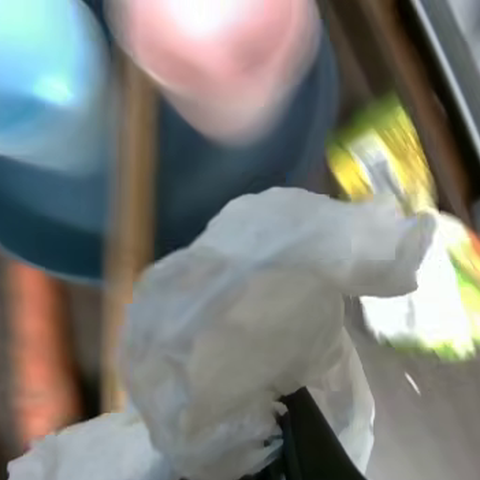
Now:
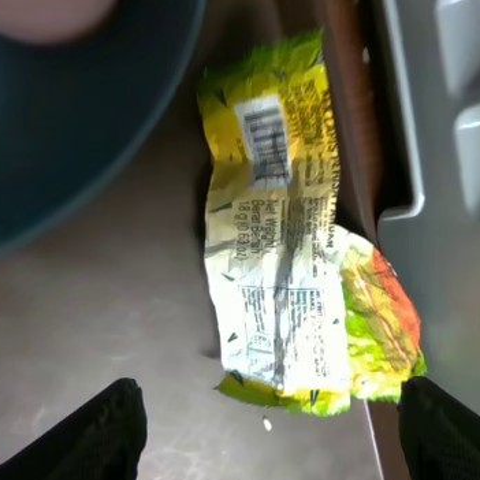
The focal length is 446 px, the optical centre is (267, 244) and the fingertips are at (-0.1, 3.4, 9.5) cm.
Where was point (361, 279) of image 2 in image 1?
[466, 259]
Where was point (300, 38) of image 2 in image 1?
[385, 98]
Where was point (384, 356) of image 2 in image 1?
out of view
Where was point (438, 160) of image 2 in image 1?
out of view
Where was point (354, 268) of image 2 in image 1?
[459, 251]
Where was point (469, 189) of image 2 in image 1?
out of view
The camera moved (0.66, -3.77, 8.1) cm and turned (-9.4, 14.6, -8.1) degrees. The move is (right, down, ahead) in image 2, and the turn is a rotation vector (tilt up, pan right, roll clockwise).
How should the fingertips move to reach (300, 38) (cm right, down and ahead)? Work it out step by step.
In image 1: (385, 98)
Lens distortion: small
Corrected for the turn = (385, 98) rotated by (9.4, -14.6, 8.1) degrees = (298, 31)
Parallax in y = 31 - 38 = -7 px, too small to triangulate
Depth ~ 14.5 cm
Right of the camera = (x - centre x) * depth / focal length = (300 - 267) * 14.5 / 446 = 1.1 cm
Down from the camera = (y - centre y) * depth / focal length = (38 - 244) * 14.5 / 446 = -6.7 cm
Offset = (right, down, depth) - fingertips = (1.1, -6.7, 14.5) - (-0.1, 3.4, 9.5) = (1.2, -10.1, 5.0) cm
Between the fingers? no
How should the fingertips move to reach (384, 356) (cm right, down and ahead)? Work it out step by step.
In image 1: out of view, so can't triangulate
Depth ~ 16.2 cm
Right of the camera = (x - centre x) * depth / focal length = (384 - 267) * 16.2 / 446 = 4.2 cm
Down from the camera = (y - centre y) * depth / focal length = (356 - 244) * 16.2 / 446 = 4.1 cm
Offset = (right, down, depth) - fingertips = (4.2, 4.1, 16.2) - (-0.1, 3.4, 9.5) = (4.3, 0.7, 6.7) cm
Between the fingers? no
